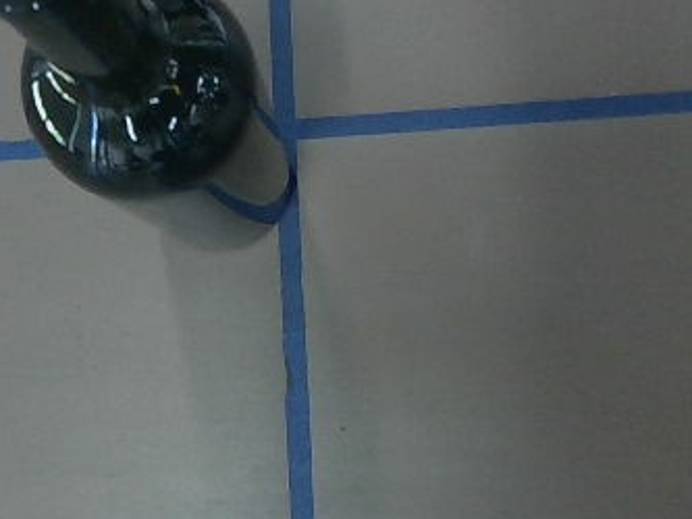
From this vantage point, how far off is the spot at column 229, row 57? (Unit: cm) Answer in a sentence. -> That's 27.6 centimeters.
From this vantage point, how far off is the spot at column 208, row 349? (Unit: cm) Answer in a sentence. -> That's 42.8 centimeters.
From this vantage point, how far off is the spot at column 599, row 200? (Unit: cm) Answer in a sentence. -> That's 43.0 centimeters.
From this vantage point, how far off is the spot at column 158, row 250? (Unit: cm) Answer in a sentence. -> That's 43.4 centimeters.
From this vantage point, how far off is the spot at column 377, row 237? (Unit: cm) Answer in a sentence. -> That's 43.1 centimeters.
